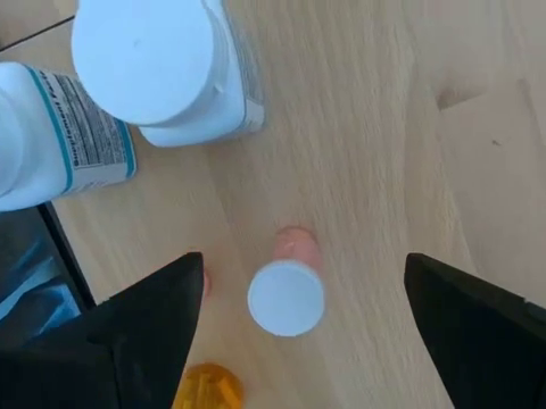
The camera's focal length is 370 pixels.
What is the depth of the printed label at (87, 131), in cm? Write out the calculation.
Physical size ≈ 4.5 cm
Edge pixels: (73, 79), (102, 185)
Size in pixels = √((102 - 73)² + (185 - 79)²) = 110 px
Distance from the camera = focal length × physical size / size in pixels = 370 × 4.5 / 110 = 15.1 cm
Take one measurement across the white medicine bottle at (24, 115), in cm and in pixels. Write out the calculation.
Physical size ≈ 4.9 cm
Edge pixels: (24, 65), (24, 207)
Size in pixels = 207 - 65 = 142 px
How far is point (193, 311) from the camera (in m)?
0.094
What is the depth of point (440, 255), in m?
0.180
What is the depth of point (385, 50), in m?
0.166
